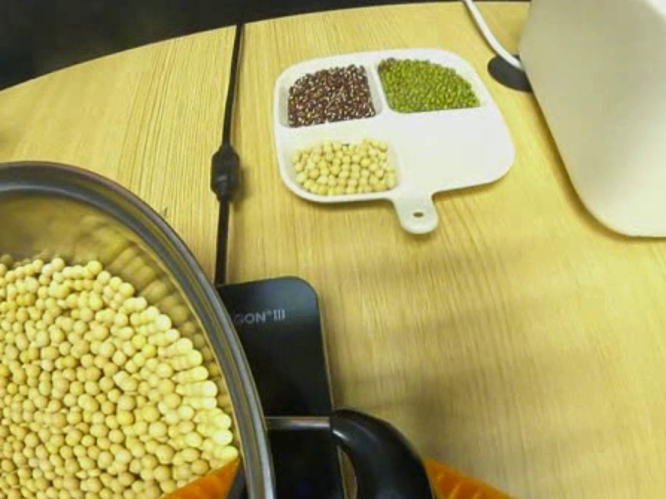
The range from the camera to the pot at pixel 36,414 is 154 millimetres.
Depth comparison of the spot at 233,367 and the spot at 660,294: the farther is the spot at 660,294.
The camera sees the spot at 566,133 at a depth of 265 millimetres.
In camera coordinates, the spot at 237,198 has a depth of 287 millimetres.
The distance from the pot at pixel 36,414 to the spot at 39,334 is 38 millimetres.
